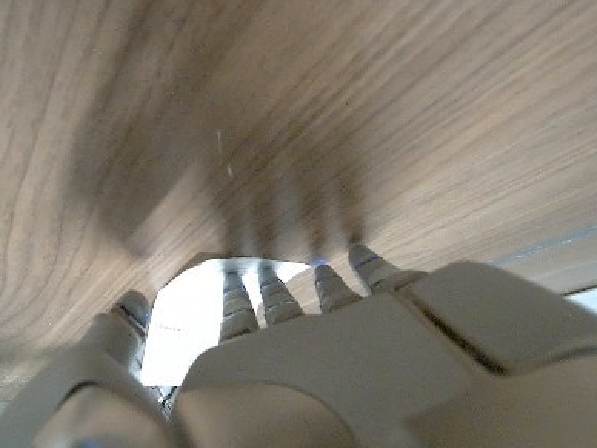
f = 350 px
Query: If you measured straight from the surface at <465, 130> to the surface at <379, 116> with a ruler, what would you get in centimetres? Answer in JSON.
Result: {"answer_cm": 3.5}
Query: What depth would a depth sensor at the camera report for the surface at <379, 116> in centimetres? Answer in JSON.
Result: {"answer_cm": 11.6}
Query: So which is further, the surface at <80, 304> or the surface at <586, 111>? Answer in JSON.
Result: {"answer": "surface at <80, 304>"}
